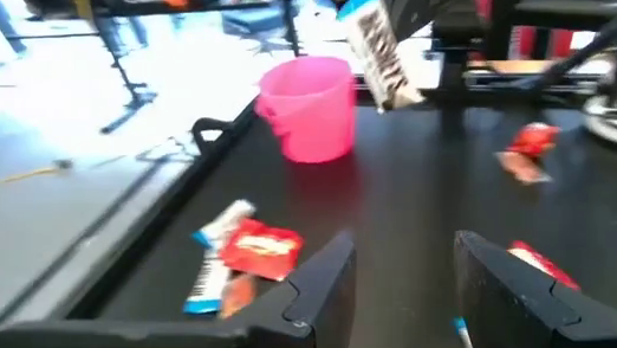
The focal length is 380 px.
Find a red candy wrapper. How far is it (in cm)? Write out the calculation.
Location: (261, 250)
Edge pixels: (229, 240), (296, 260)
Size in pixels = sqrt((296 - 229)^2 + (260 - 240)^2) = 70 px
Actual size: about 8.3 cm
Depth = focal length * actual size / size in pixels = 380 * 8.3 / 70 = 45.1 cm
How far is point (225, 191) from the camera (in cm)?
54.1
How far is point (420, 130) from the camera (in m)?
0.609
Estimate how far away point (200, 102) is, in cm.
278.3
